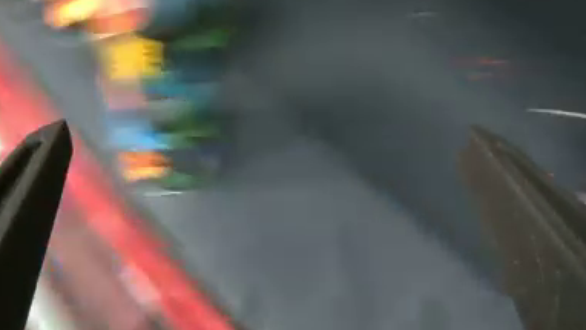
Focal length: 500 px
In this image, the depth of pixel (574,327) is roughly 86 millimetres.
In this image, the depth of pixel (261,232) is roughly 337 millimetres.
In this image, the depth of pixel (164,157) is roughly 309 millimetres.
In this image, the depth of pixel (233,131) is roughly 382 millimetres.
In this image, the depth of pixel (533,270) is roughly 97 millimetres.
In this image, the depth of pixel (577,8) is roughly 349 millimetres.
